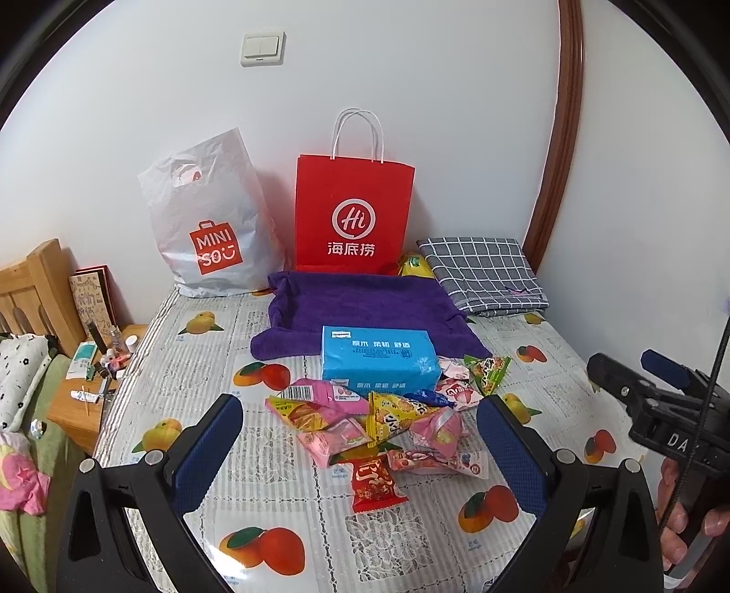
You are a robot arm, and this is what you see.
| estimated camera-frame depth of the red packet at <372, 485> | 24.0 cm |
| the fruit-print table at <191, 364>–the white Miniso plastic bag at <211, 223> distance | 24.6 cm |
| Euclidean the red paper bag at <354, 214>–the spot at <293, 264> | 19.2 cm |
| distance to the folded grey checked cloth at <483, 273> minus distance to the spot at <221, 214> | 22.8 cm |
